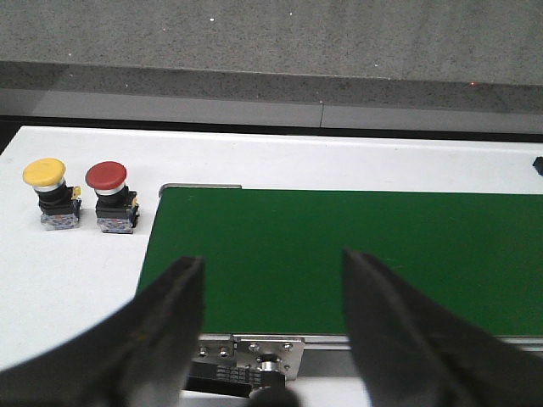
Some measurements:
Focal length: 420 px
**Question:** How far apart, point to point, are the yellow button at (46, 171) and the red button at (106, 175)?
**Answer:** Approximately 5.9 centimetres.

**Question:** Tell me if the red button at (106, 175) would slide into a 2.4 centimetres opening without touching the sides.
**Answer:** Nope

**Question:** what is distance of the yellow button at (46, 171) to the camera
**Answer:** Roughly 40.8 centimetres from the viewpoint.

